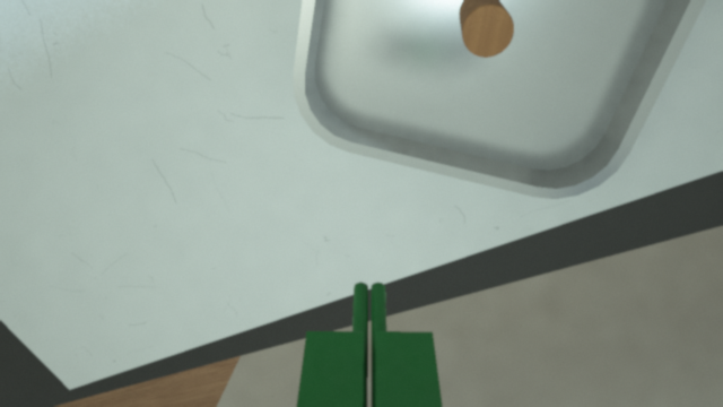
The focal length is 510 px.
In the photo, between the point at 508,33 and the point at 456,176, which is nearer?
the point at 508,33

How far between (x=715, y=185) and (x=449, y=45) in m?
0.18

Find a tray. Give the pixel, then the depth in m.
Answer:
(496, 106), 0.292 m

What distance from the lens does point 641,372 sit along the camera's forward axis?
62.4 cm

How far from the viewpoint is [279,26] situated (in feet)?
0.95

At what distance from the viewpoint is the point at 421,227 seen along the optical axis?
13.40 inches

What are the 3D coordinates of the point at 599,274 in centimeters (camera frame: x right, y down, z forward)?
(37.4, 11.1, 80.0)

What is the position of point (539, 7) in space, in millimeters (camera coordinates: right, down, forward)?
(92, -102, 264)

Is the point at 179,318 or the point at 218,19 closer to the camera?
the point at 218,19

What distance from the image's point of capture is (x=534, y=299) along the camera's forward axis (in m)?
0.82

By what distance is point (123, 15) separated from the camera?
0.30 meters

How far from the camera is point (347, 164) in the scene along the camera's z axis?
32.6cm

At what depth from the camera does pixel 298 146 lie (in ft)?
1.07

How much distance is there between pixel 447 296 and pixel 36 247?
1.050 feet

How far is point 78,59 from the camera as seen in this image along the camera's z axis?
1.045 ft

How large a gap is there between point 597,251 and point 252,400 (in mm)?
749

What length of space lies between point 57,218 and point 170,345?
0.14m

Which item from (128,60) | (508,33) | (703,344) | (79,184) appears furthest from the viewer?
(703,344)

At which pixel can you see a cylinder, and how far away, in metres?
[485,27], 0.219 metres
